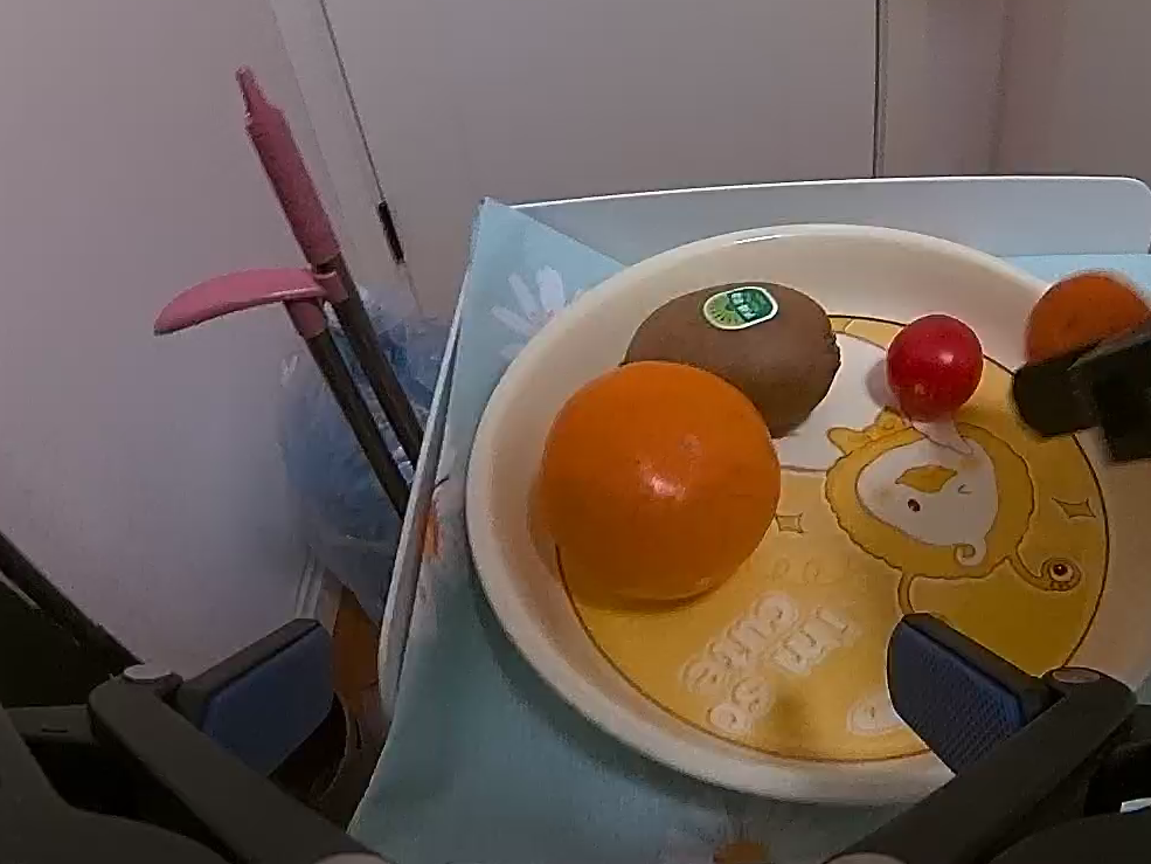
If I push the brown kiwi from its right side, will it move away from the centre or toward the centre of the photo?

toward the centre

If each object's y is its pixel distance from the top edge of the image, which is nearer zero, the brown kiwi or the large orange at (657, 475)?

the brown kiwi

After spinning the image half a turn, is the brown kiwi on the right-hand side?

no

